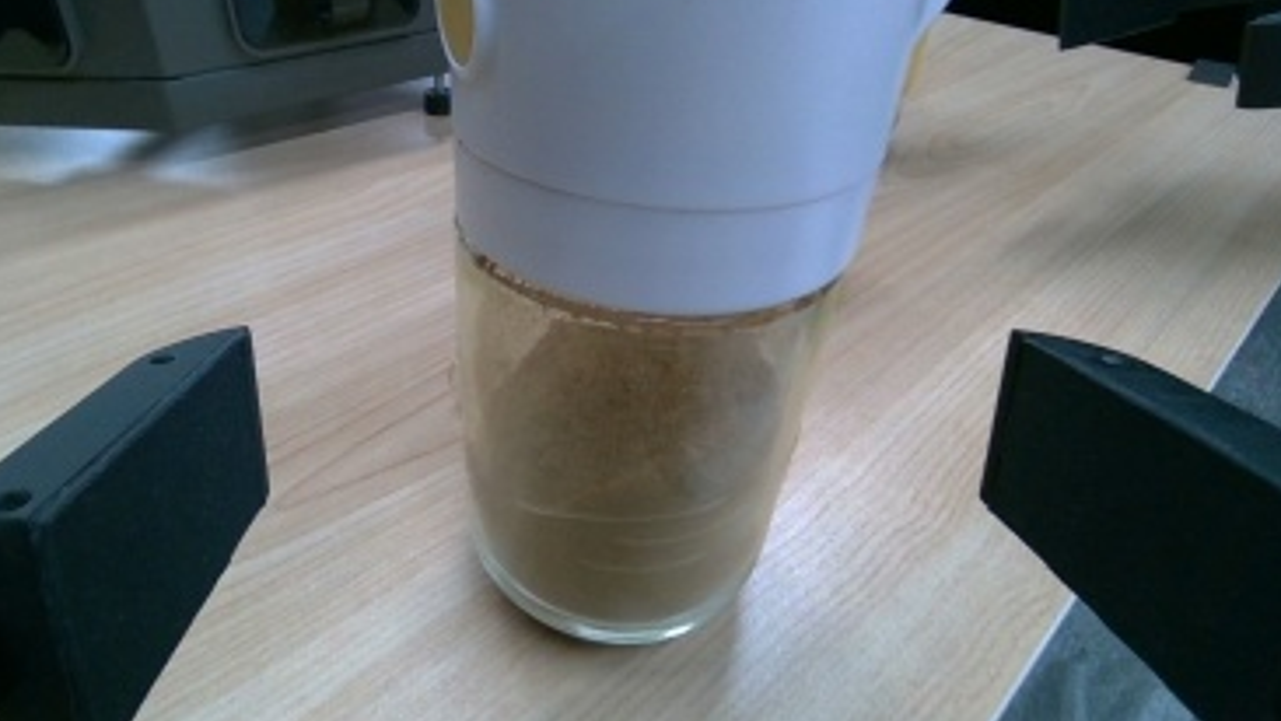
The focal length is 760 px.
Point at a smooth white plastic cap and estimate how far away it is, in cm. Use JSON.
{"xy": [684, 22], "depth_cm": 8.2}
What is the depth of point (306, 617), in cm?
15.3
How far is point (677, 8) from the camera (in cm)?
8.1
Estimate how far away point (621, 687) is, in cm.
14.4
